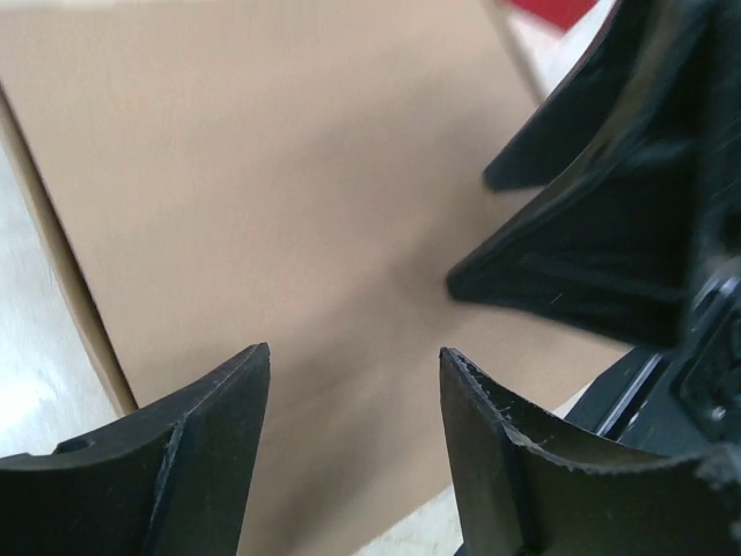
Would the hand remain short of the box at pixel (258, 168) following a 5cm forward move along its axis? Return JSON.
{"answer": true}
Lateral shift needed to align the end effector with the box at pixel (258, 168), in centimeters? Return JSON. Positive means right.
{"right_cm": -4.1}
